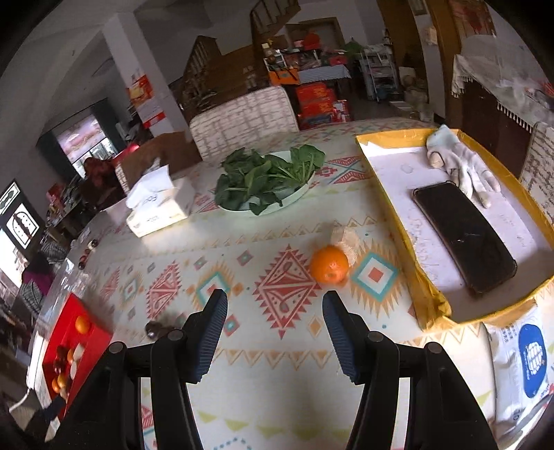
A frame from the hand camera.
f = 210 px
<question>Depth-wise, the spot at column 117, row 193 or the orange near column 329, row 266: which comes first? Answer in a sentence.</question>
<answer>The orange near column 329, row 266 is nearer the lens.</answer>
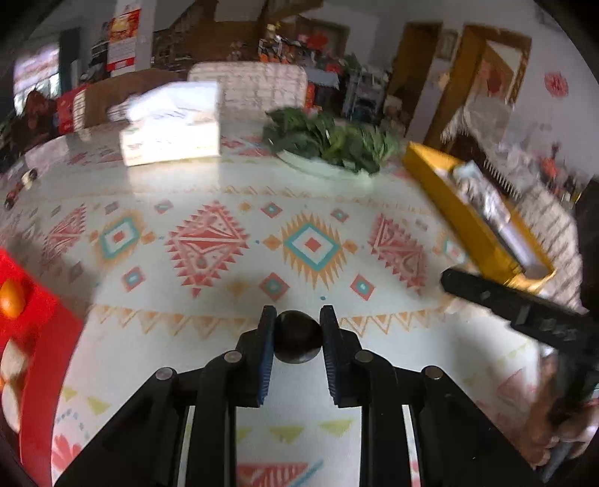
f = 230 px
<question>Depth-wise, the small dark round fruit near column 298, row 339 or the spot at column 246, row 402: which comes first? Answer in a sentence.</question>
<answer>The spot at column 246, row 402 is nearer the lens.</answer>
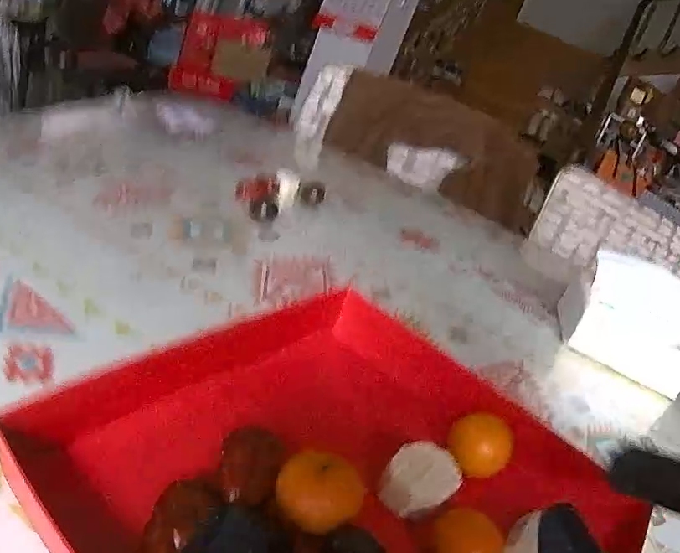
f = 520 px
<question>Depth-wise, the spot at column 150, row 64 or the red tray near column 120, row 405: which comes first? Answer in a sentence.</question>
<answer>The red tray near column 120, row 405 is nearer the lens.</answer>
